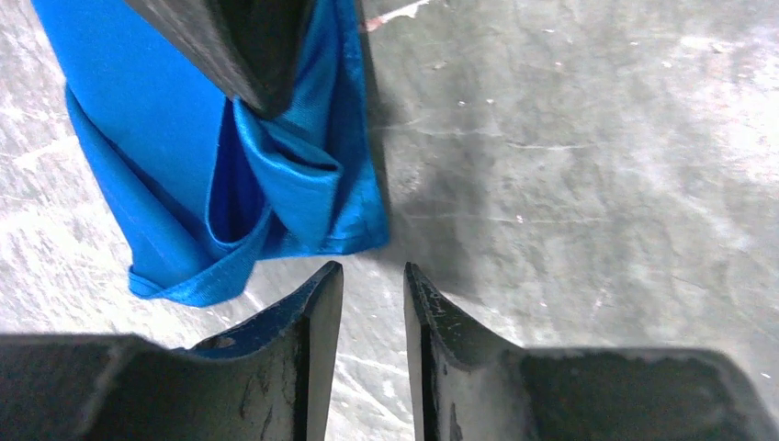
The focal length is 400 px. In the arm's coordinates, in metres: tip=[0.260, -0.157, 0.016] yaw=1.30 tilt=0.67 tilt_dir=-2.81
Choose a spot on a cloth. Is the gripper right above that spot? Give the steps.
Cloth: at (236, 188)
Going straight down, the gripper lands at: (381, 260)
Gap right in the image ≈ -0.049 m
Gap up in the image ≈ 0.029 m
Image right, in the arm's axes = (cos(yaw), sin(yaw)) = (cos(1.30), sin(1.30)) = (0.267, 0.964)
Image up, in the arm's axes = (-sin(yaw), cos(yaw)) = (-0.964, 0.267)
Move = gap right · image right + gap up · image up = -0.049 · (0.267, 0.964) + 0.029 · (-0.964, 0.267) = (-0.041, -0.039) m
New position = tip + move = (0.260, -0.157) + (-0.041, -0.039) = (0.219, -0.196) m
Length of the move = √((-0.041)² + (-0.039)²) = 0.057 m
Lined up (within 0.02 m)? 0.057 ≥ 0.02, so no
